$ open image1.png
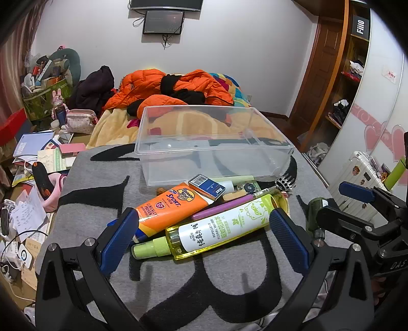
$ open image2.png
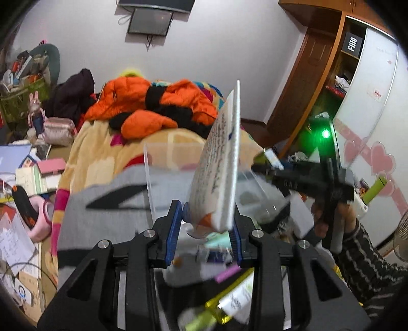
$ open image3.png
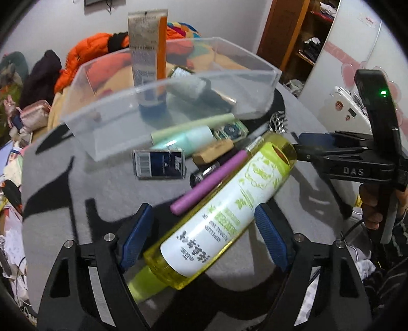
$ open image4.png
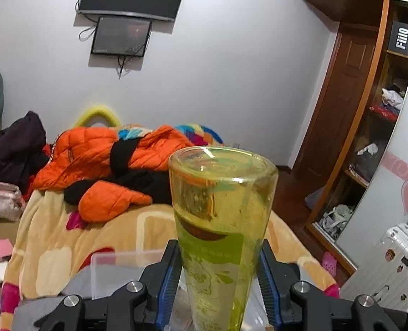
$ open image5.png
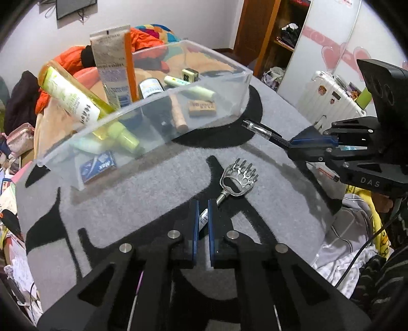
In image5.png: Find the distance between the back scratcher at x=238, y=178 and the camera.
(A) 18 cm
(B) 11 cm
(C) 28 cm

A

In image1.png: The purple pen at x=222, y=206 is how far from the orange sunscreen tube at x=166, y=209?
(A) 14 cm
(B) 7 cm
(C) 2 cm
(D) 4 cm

B

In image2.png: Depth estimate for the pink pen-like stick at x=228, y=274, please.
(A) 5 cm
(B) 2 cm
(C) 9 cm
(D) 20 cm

D

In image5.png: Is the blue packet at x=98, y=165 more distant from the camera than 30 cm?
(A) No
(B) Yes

A

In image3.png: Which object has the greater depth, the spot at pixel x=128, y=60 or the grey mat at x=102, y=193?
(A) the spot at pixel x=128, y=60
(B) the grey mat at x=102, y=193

A

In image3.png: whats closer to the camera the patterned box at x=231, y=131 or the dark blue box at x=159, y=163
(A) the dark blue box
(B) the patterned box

A

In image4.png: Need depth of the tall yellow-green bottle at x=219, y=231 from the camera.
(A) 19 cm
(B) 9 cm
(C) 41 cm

B

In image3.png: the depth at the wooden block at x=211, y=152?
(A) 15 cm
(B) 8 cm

A

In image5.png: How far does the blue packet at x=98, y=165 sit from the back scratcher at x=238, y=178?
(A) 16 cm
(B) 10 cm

A

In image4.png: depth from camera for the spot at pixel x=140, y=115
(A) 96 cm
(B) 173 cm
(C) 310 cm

B

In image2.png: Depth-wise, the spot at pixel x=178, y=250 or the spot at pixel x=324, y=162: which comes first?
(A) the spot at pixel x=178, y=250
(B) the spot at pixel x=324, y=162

B

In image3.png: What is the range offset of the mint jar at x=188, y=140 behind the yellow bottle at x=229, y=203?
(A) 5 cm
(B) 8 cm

A

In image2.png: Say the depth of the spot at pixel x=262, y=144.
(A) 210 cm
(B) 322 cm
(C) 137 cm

A

